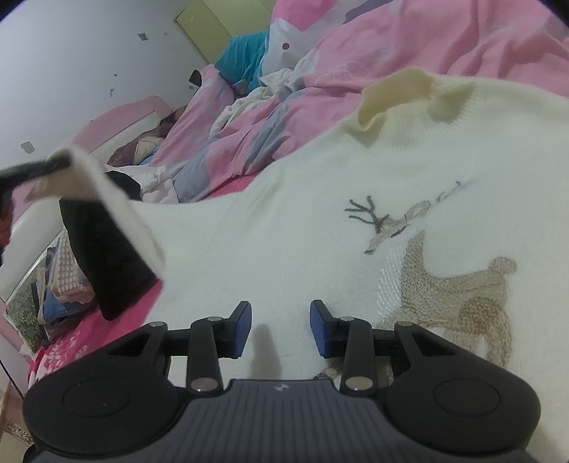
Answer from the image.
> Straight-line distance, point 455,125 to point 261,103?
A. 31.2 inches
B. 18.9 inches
B.
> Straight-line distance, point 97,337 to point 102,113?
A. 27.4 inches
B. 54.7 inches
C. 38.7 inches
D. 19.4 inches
B.
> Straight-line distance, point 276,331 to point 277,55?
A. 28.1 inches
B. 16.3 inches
A.
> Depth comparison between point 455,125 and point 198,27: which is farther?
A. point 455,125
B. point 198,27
B.
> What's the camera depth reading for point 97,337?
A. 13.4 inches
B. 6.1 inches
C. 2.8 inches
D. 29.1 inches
A.
